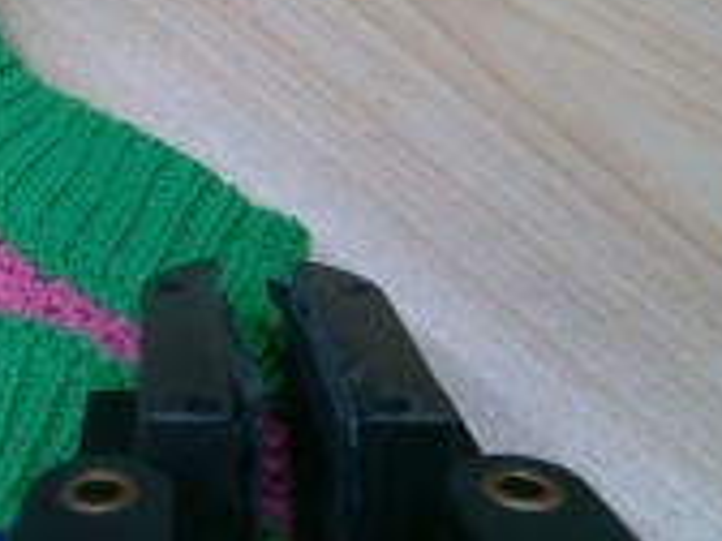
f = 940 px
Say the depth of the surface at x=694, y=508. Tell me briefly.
11.6 cm.
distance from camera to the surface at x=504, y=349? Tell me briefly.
12.3 cm.
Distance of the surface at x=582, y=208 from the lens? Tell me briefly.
13.4 cm or so.
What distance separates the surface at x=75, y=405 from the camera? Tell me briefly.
About 8.8 cm.
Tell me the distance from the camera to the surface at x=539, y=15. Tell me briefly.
15.0 cm or so.
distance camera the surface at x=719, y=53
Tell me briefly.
It's roughly 14.8 cm from the lens.
